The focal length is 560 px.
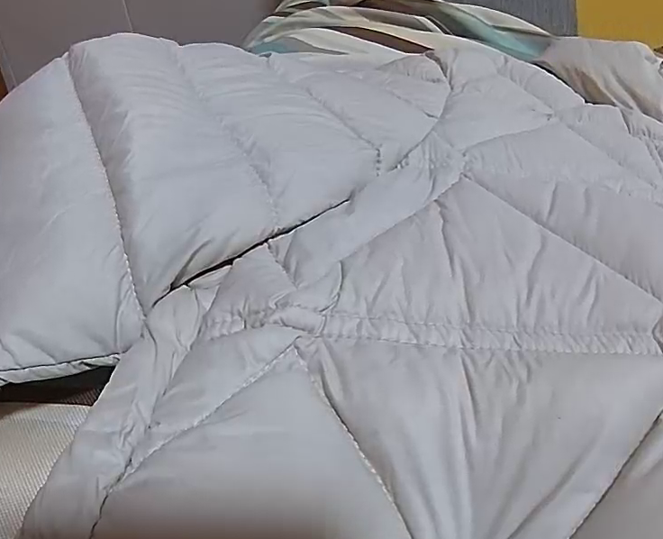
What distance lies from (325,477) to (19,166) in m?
0.157

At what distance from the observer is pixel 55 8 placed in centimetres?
120.8

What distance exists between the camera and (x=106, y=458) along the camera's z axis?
0.343 ft

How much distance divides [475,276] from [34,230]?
0.130 meters

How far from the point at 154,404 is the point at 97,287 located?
0.147 ft

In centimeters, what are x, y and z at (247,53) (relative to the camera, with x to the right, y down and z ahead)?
(-3.4, -10.1, 24.3)

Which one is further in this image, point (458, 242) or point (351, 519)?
point (458, 242)

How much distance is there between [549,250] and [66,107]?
174mm

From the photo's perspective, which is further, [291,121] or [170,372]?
[291,121]

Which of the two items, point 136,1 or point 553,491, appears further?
point 136,1

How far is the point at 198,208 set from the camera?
15.8 centimetres

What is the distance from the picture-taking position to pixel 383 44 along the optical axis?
596 mm

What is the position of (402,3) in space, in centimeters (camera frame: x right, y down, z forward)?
(11.5, -39.0, 74.0)

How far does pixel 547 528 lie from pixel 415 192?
11.1cm

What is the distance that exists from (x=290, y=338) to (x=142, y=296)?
44 millimetres

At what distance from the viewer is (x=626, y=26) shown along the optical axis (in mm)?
740

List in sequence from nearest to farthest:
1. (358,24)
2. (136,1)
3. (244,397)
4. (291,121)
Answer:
(244,397), (291,121), (358,24), (136,1)

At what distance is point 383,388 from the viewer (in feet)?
0.390

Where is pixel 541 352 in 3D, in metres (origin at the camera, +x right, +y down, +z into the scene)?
(0.051, 0.017, 0.126)

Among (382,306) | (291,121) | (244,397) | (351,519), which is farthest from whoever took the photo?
(291,121)

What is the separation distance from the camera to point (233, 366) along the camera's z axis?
12.3 cm

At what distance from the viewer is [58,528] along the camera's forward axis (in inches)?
3.63

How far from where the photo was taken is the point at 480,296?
0.460ft
